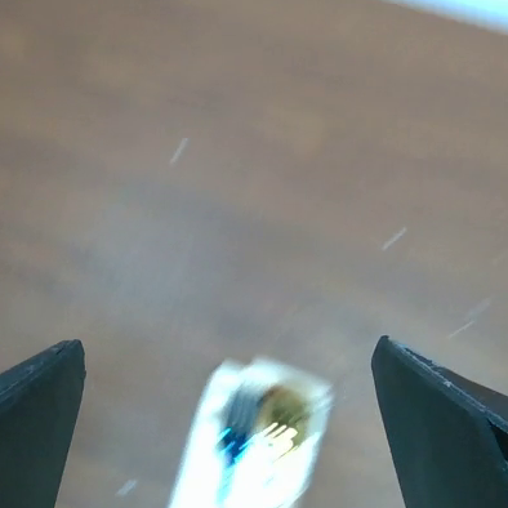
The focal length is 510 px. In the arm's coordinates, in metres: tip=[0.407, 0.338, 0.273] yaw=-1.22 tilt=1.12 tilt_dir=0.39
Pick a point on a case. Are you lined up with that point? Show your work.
Case: at (241, 489)
Spot straight below the gripper: (256, 390)
Gap right in the picture ≈ -0.012 m
Gap up in the picture ≈ -0.070 m
Picture right, in the arm's axes = (cos(yaw), sin(yaw)) = (cos(-1.22), sin(-1.22)) = (0.344, -0.939)
Picture up, in the arm's axes = (-sin(yaw), cos(yaw)) = (0.939, 0.344)
Move = gap right · picture right + gap up · picture up = -0.012 · (0.344, -0.939) + (-0.070) · (0.939, 0.344) = (-0.070, -0.013) m
Goal = tip + move = (0.407, 0.338) + (-0.070, -0.013) = (0.337, 0.325) m
Length of the move = √((-0.070)² + (-0.013)²) = 0.071 m
Lined up (within 0.02 m)? 0.071 ≥ 0.02, so no
